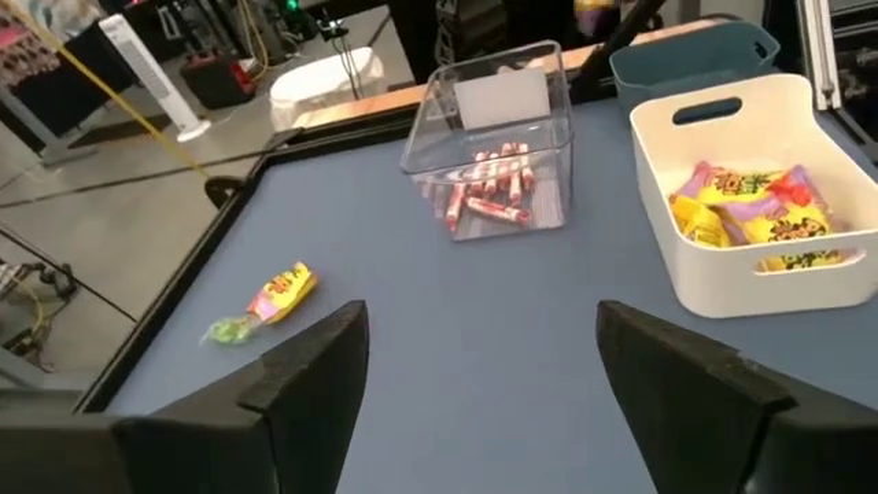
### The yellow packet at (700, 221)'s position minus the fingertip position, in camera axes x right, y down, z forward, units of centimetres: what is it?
18.6, -4.2, 22.7

